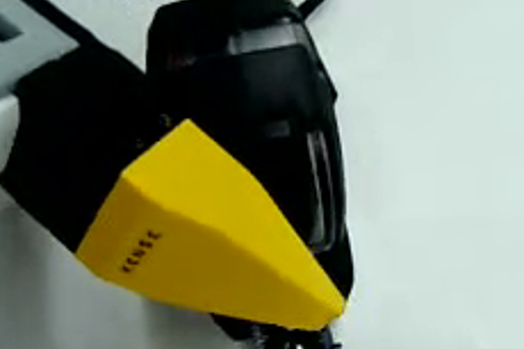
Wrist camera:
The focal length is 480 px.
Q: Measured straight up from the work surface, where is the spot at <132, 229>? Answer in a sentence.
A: Relative to the work surface, the height of the spot at <132, 229> is 89 millimeters.
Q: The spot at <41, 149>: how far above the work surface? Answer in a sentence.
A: Relative to the work surface, the height of the spot at <41, 149> is 104 millimeters.
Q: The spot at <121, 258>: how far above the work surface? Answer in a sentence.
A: Measured up from the work surface, the spot at <121, 258> is at 84 millimeters.
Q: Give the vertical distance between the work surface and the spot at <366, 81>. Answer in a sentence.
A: The spot at <366, 81> is 0 millimeters above the work surface.
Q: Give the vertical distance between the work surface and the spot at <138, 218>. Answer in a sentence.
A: Relative to the work surface, the height of the spot at <138, 218> is 91 millimeters.
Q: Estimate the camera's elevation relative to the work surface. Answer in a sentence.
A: The camera is 151 millimeters above the work surface.
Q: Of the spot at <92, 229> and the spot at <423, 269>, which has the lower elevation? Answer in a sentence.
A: The one that's lower is the spot at <423, 269>.
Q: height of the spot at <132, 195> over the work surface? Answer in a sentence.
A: Measured up from the work surface, the spot at <132, 195> is at 95 millimeters.
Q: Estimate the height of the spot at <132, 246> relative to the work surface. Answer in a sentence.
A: Measured up from the work surface, the spot at <132, 246> is at 86 millimeters.
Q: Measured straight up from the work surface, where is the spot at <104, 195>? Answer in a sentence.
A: The spot at <104, 195> is 95 millimeters above the work surface.
